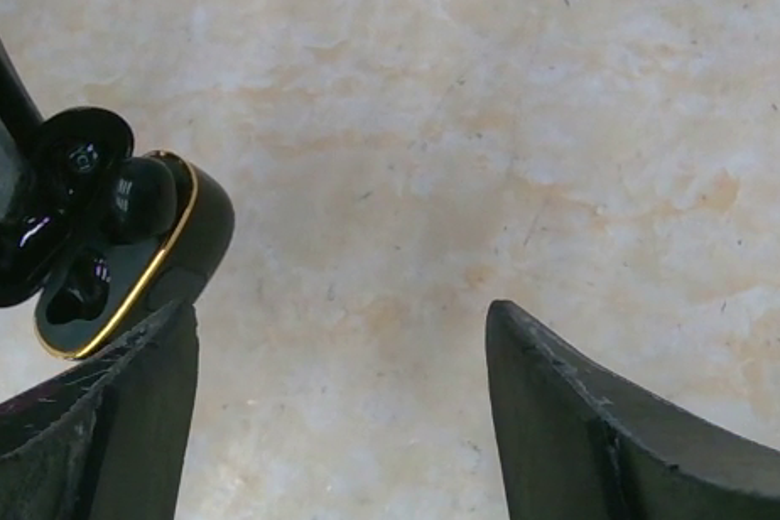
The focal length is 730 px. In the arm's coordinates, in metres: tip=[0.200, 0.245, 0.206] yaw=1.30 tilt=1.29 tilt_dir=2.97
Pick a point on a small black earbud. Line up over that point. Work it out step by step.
Small black earbud: pixel (139, 218)
Spot straight below the gripper: (497, 428)
Error right in the picture ≈ -0.045 m
Error up in the picture ≈ 0.024 m
Picture right, in the arm's axes = (cos(yaw), sin(yaw)) = (cos(1.30), sin(1.30)) = (0.267, 0.964)
Picture up, in the arm's axes = (-sin(yaw), cos(yaw)) = (-0.964, 0.267)
Move = error right × picture right + error up × picture up = -0.045 × (0.267, 0.964) + 0.024 × (-0.964, 0.267) = (-0.035, -0.037) m
Target = tip + move = (0.200, 0.245) + (-0.035, -0.037) = (0.165, 0.208) m
Length of the move = √((-0.035)² + (-0.037)²) = 0.051 m
Lined up already (within 0.02 m)? 0.051 ≥ 0.02, so no
